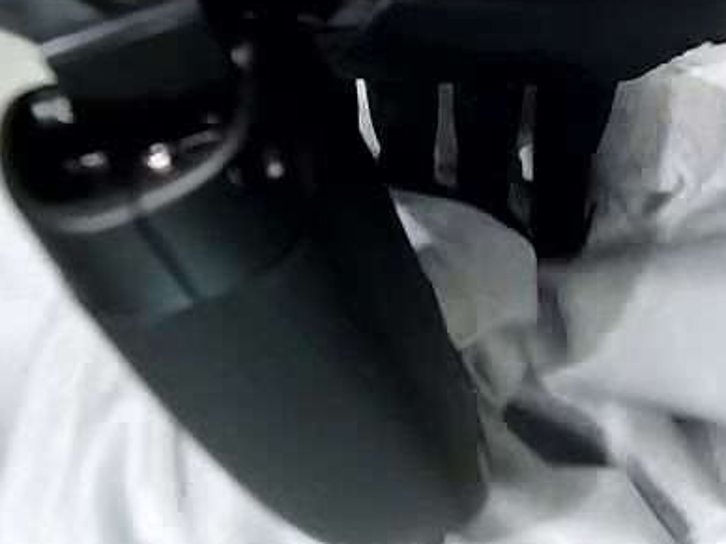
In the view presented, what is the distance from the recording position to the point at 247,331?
6.7 centimetres

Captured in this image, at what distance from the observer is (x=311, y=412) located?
76 mm

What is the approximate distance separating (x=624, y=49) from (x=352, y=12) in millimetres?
35

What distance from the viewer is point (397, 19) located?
0.206 feet

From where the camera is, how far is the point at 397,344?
7.6cm

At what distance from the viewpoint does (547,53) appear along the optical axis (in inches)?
2.70

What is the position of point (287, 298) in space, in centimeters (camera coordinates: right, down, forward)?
(-0.8, 0.3, 6.6)

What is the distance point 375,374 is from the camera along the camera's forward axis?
75mm

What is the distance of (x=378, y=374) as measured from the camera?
0.248 feet

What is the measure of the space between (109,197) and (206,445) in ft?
0.128

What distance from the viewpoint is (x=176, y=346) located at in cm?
6.9

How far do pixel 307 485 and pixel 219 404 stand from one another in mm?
20

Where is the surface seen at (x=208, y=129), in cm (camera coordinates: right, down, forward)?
(-1.5, -1.4, 5.8)

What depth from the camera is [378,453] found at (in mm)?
82

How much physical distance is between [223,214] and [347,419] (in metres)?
0.033

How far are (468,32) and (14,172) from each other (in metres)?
0.051

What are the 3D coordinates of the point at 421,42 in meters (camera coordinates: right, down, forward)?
(0.007, -0.028, 0.067)

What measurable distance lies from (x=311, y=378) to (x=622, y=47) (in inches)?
2.27
